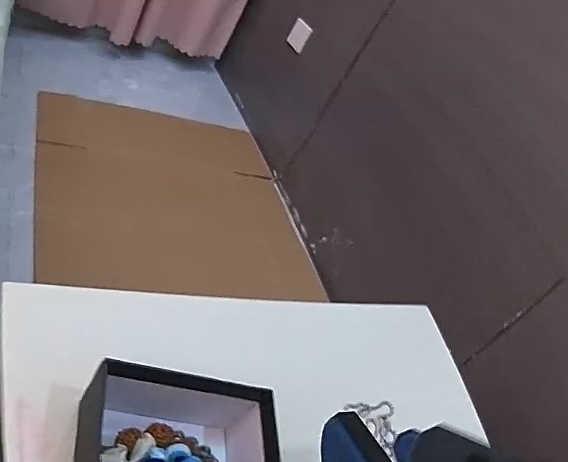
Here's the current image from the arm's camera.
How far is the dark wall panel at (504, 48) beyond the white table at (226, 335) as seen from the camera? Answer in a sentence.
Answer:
The dark wall panel at (504, 48) is more remote from the camera than the white table at (226, 335) by 49.7 cm.
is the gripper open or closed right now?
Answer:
it's hard to tell, since only part of what might be the gripper shows at the bottom edge.
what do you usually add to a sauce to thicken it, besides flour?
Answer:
cornstarch mixed with cold water
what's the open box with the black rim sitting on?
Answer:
the open box is sitting on the white table.
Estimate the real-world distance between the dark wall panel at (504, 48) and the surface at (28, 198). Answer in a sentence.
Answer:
The distance of the dark wall panel at (504, 48) from the surface at (28, 198) is about 104.4 cm.
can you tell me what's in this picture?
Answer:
a white table holds an open black-rimmed box with brown, blue and whitish things in it and a silvery chain-like item near some dark blue and black parts, with flat brown cardboard on the floor, a dark panelled wall and a pink curtain behind.
